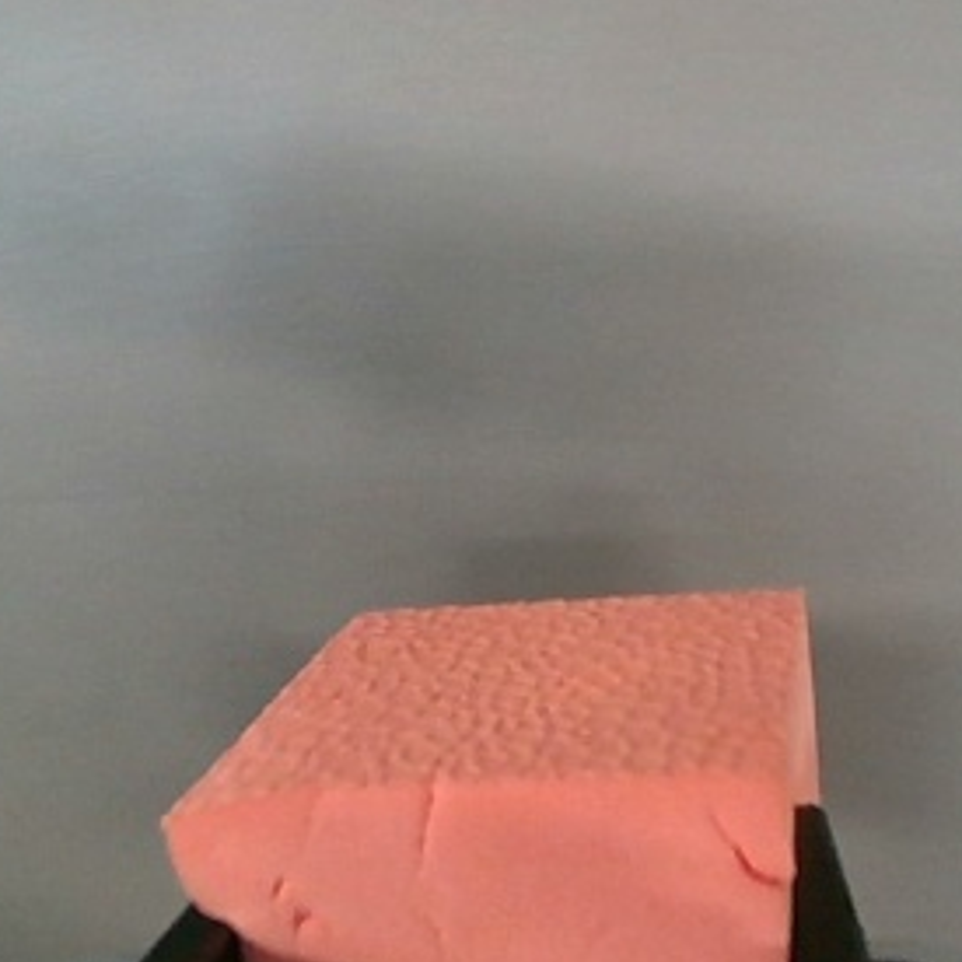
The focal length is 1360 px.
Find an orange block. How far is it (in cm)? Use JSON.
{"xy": [491, 848], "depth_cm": 12.3}
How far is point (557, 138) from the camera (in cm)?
24.5
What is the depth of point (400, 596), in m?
0.25
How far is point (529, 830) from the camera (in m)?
0.12
